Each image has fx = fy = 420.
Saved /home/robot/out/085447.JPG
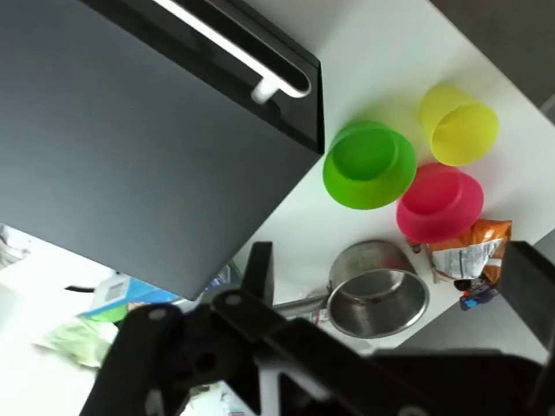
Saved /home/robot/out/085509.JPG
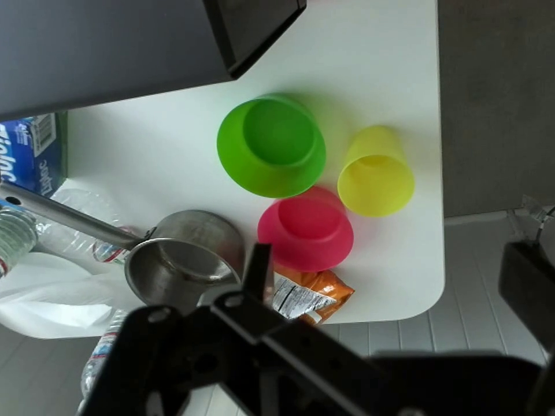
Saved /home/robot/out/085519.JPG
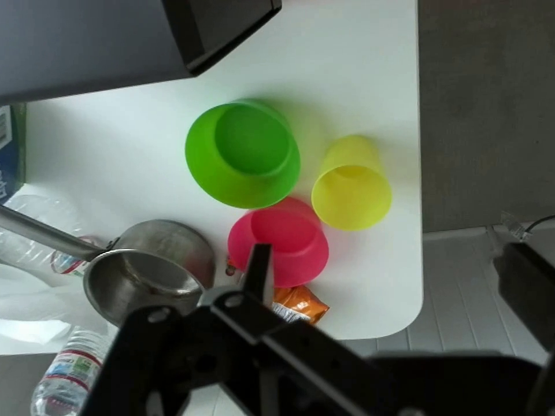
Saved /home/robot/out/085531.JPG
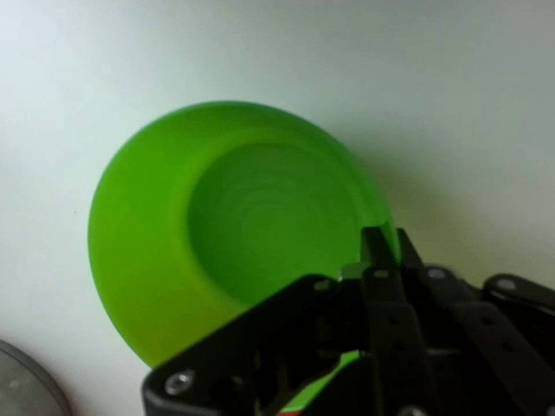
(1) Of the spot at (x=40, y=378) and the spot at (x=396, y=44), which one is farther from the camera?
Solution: spot at (x=40, y=378)
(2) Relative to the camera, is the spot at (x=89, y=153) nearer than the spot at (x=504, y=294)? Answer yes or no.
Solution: No.
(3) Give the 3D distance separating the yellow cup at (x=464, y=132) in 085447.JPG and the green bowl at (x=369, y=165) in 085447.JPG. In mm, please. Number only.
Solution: 127
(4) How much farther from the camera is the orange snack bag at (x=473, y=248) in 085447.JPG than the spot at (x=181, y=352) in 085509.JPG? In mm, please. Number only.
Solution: 491
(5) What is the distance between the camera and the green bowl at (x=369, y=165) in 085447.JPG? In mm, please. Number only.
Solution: 571
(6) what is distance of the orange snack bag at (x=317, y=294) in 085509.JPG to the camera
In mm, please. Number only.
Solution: 569
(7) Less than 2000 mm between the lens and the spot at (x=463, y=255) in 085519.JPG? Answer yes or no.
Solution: Yes.
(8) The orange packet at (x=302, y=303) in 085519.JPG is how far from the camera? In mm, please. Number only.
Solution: 537
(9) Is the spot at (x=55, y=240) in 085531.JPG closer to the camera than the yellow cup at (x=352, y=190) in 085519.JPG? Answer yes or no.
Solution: Yes.
